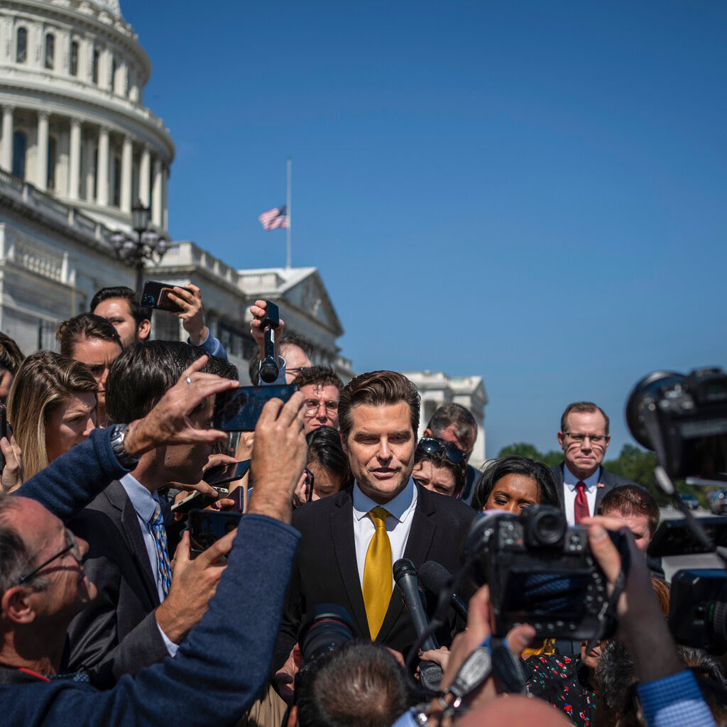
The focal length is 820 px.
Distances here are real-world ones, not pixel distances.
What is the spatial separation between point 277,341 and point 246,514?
204 centimetres

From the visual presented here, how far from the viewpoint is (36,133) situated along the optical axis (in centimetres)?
5253

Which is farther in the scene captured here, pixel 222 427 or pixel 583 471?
pixel 583 471

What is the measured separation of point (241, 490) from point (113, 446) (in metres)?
1.06

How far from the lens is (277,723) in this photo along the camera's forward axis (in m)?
3.53

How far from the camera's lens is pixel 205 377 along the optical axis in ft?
7.70

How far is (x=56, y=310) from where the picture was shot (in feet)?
87.0

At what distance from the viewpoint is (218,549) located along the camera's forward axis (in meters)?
2.35

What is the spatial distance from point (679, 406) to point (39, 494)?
1.77 meters

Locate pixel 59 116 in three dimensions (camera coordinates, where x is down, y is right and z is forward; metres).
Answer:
(-16.01, -19.69, 53.28)

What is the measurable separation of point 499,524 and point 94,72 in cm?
6229

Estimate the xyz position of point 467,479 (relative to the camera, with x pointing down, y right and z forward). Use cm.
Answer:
(90, 81, 638)

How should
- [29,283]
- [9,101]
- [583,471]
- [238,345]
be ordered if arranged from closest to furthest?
[583,471]
[29,283]
[238,345]
[9,101]

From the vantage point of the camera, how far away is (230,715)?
199 cm

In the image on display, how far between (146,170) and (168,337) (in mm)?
25093

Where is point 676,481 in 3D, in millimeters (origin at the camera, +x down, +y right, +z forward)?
(268, 710, 1860)

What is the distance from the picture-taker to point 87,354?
5012 millimetres

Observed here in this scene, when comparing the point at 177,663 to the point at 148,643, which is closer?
the point at 177,663

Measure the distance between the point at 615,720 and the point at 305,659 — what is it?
978mm

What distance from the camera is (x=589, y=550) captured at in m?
1.81

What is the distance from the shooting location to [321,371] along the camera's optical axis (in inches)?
245

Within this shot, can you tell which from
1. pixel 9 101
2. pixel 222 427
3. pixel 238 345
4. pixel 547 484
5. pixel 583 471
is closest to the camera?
pixel 222 427

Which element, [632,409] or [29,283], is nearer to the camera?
[632,409]
